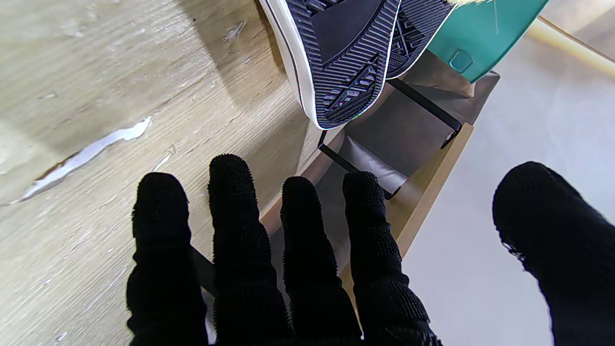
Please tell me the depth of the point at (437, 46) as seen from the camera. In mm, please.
Around 457 millimeters.
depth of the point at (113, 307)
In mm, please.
Roughly 239 millimeters from the viewpoint.
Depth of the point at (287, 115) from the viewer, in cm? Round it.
About 30 centimeters from the camera.
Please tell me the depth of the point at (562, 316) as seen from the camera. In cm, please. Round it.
Looks like 6 centimeters.
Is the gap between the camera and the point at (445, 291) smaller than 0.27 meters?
nope
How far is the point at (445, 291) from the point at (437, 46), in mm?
About 396 millimeters apart.
